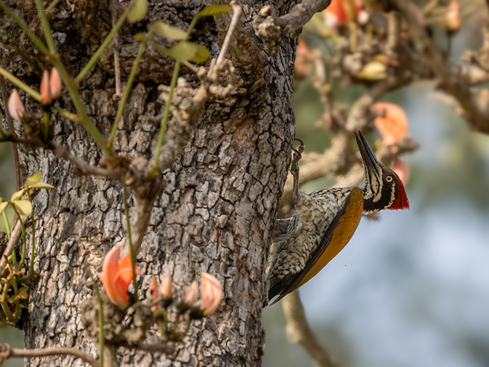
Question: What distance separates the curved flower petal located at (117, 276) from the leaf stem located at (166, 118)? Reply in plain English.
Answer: Measured point to point, the curved flower petal located at (117, 276) and the leaf stem located at (166, 118) are 133 mm apart.

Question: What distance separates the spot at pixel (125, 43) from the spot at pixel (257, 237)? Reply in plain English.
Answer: Measured point to point, the spot at pixel (125, 43) and the spot at pixel (257, 237) are 231 mm apart.

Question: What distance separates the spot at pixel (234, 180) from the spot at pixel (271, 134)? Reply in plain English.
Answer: Measured point to point, the spot at pixel (234, 180) and the spot at pixel (271, 134) are 64 mm apart.

